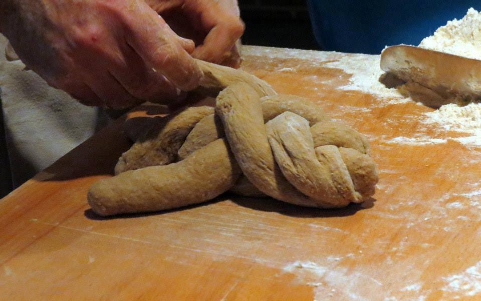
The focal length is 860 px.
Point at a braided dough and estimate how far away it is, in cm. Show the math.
Location: (240, 154)
Endpoints: (89, 190), (366, 143)
Size in pixels = sqrt((366 - 89)^2 + (190 - 143)^2) = 281 px
Actual size ≈ 28.0 cm
Distance from the camera = focal length * actual size / size in pixels = 860 * 28.0 / 281 = 85.7 cm
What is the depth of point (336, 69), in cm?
120.2
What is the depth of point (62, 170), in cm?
98.8
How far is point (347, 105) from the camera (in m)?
1.073
